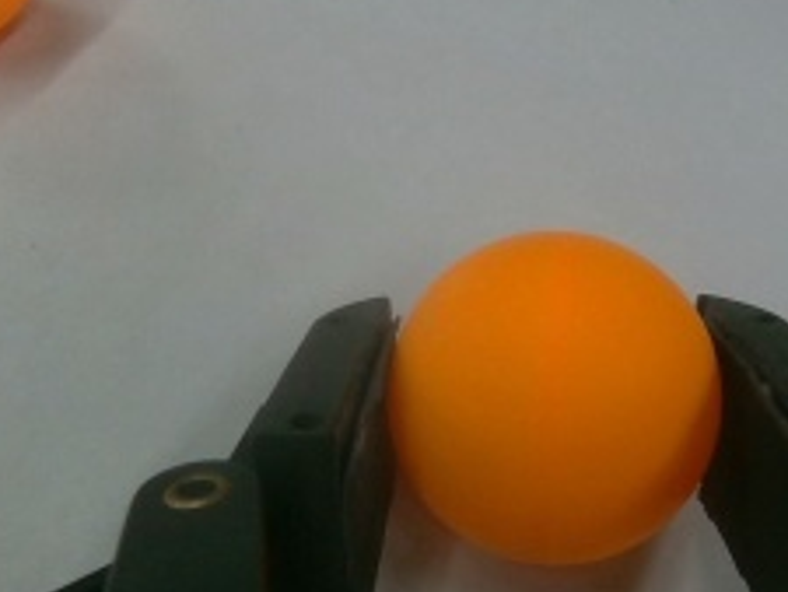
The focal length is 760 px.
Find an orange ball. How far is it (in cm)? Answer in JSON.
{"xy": [555, 387], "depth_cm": 6.9}
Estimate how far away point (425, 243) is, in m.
0.132
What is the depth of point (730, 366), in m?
0.083
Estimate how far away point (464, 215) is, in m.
0.137
